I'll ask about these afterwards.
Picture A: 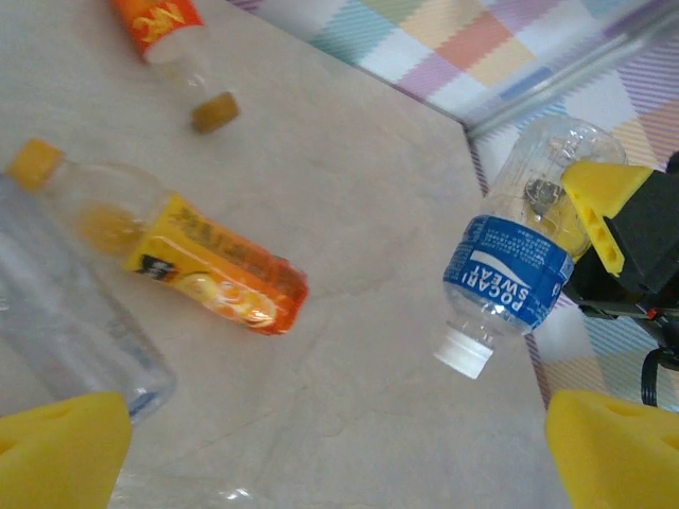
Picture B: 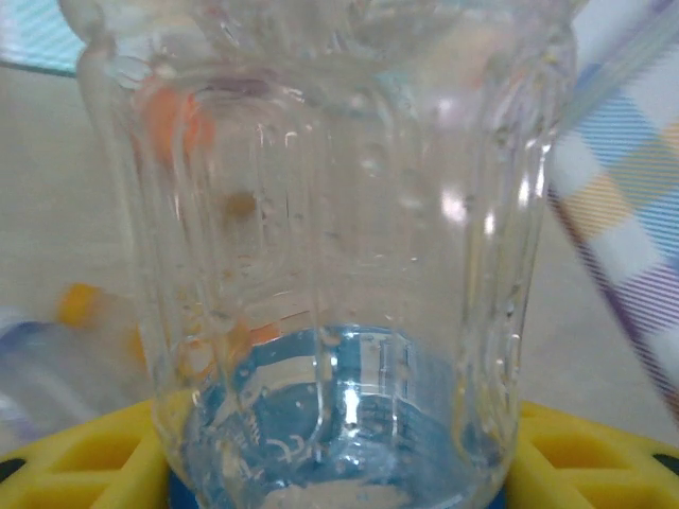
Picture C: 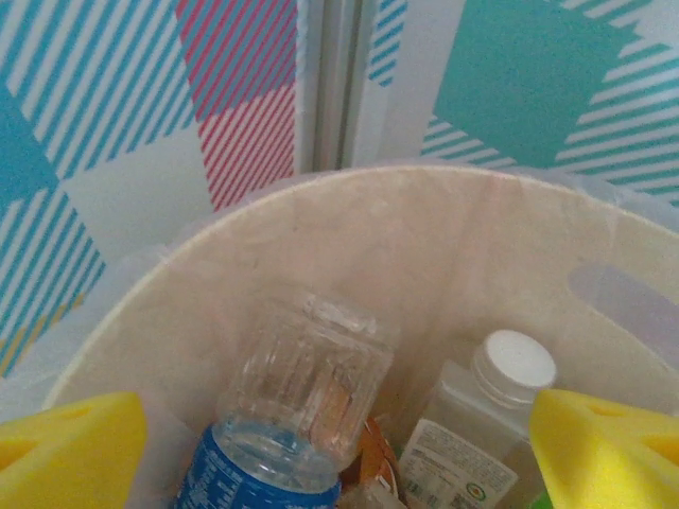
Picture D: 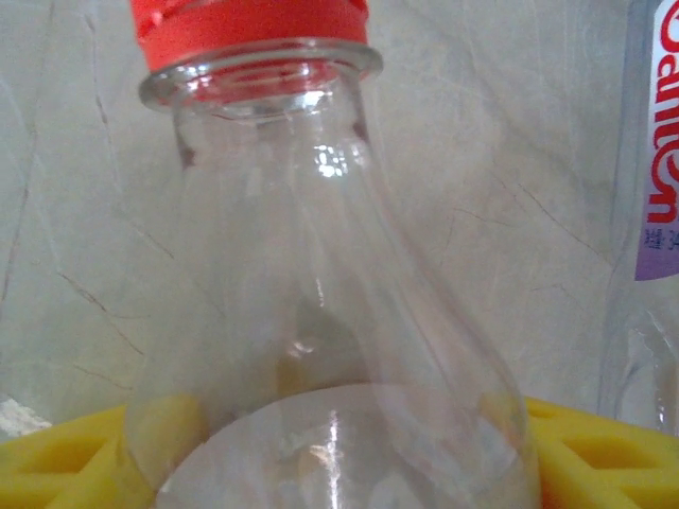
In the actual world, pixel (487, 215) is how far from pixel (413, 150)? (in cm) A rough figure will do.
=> 3 centimeters
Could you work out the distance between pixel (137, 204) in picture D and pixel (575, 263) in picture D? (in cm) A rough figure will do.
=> 12 centimeters
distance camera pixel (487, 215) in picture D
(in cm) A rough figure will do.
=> 11 centimeters
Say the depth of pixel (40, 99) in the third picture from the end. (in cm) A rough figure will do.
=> 39 centimeters
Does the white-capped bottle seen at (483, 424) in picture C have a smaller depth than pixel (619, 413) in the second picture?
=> yep
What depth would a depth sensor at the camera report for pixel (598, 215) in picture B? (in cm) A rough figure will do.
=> 70 centimeters
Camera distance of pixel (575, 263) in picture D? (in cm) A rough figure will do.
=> 12 centimeters
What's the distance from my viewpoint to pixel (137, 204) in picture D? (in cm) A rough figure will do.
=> 8 centimeters
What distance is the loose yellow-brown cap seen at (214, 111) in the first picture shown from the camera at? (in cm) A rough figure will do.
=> 35 centimeters
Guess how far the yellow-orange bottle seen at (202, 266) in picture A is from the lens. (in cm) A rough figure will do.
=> 28 centimeters
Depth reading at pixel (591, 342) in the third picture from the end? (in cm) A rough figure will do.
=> 56 centimeters
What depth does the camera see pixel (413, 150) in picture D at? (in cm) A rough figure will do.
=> 10 centimeters
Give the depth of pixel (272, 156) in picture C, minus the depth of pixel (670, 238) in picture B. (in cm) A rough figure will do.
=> -27 centimeters
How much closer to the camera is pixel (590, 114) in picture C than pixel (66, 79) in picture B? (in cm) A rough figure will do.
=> 20 centimeters
